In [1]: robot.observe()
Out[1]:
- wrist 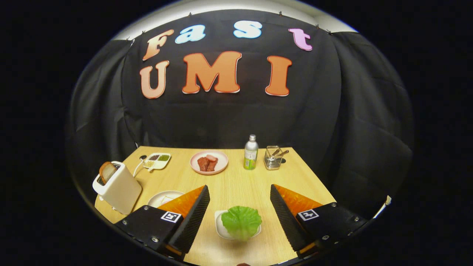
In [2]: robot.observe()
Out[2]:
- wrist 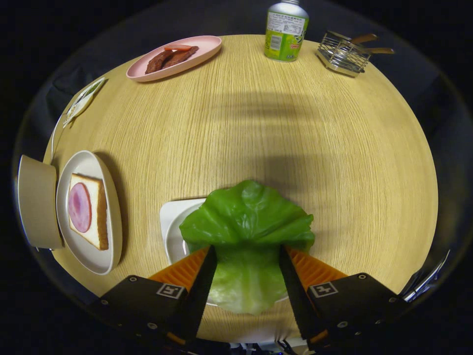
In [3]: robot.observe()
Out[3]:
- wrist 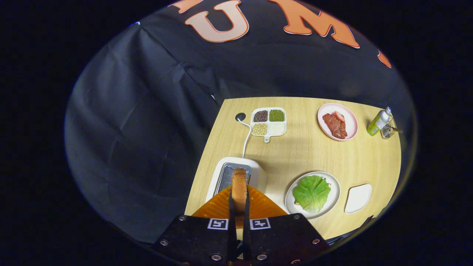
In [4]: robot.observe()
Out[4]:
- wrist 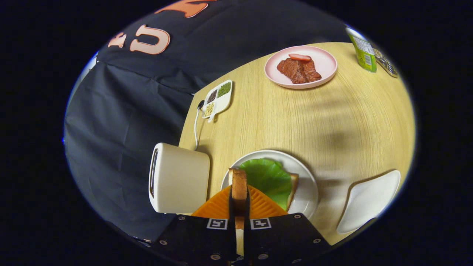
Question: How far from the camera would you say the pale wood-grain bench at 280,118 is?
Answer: ~250 mm.

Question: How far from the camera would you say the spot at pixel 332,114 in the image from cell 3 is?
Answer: ~427 mm.

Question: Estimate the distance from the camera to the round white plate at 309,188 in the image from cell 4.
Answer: ~152 mm.

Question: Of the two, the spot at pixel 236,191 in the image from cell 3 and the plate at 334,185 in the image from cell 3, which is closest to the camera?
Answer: The spot at pixel 236,191 in the image from cell 3.

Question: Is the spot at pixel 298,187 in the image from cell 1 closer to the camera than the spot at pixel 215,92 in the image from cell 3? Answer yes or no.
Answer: Yes.

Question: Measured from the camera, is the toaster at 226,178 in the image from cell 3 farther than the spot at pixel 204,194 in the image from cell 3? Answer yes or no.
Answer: No.

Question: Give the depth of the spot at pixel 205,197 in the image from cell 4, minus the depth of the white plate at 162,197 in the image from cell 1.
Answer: -48 mm.

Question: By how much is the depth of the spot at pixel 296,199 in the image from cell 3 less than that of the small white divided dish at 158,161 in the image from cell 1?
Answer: 243 mm.

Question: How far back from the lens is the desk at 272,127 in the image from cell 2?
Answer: ~173 mm.

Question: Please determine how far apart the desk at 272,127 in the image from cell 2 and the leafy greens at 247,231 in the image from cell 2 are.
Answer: ~130 mm.

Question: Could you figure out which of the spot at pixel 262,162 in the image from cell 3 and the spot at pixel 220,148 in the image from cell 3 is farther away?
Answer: The spot at pixel 220,148 in the image from cell 3.

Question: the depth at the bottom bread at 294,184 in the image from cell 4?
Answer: ~167 mm.

